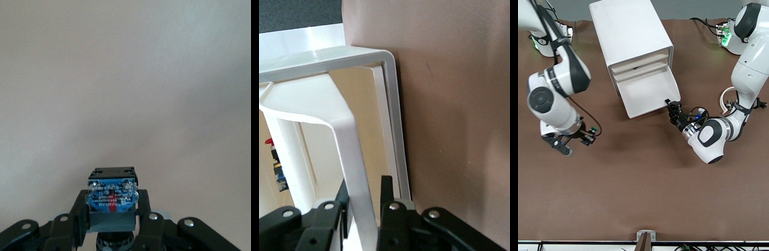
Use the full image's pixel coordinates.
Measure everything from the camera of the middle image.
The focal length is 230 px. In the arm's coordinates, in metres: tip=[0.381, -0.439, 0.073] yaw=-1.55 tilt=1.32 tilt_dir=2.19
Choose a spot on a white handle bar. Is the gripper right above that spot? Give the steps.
White handle bar: pixel (345, 137)
Spot straight below the gripper: (464, 168)
Gap right in the image: about -0.003 m
Gap up in the image: about 0.060 m
Image right, in the arm's axes = (cos(yaw), sin(yaw)) = (cos(-1.55), sin(-1.55)) = (0.021, -1.000)
Image up, in the arm's axes = (-sin(yaw), cos(yaw)) = (1.000, 0.021)
Move = gap right * image right + gap up * image up = -0.003 * (0.021, -1.000) + 0.060 * (1.000, 0.021) = (0.060, 0.004) m
Target = tip + move = (0.381, -0.439) + (0.060, 0.004) = (0.441, -0.435) m
Distance to move = sqrt(0.060^2 + 0.004^2) = 0.060 m
Lined up (within 0.02 m)? 0.060 >= 0.02, so no
